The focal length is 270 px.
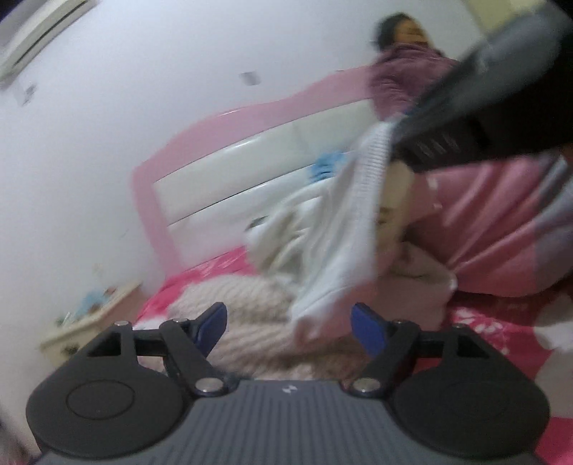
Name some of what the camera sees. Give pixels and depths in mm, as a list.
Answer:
- bed (494, 329): 202 mm

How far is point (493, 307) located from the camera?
0.23 metres

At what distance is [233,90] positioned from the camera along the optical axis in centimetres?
97.2

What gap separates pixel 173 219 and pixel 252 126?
1.599ft

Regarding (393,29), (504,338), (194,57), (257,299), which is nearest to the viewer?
(504,338)

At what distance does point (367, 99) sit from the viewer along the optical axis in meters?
0.95

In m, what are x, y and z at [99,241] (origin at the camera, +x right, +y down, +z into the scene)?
(-0.921, -0.026, 1.061)

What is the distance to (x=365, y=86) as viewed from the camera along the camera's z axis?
95.2cm

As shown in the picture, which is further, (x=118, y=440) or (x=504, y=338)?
(x=504, y=338)

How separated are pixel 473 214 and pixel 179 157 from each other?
105.2 centimetres

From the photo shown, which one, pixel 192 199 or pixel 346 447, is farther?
pixel 192 199

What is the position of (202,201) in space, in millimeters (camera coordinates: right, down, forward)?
(-336, -175, 991)

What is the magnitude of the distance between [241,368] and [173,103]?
3.702 feet

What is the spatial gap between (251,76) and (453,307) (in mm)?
1118

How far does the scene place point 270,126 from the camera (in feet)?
3.20

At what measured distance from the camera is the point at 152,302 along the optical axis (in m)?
0.81

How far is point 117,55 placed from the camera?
0.87 m

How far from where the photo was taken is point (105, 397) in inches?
1.83
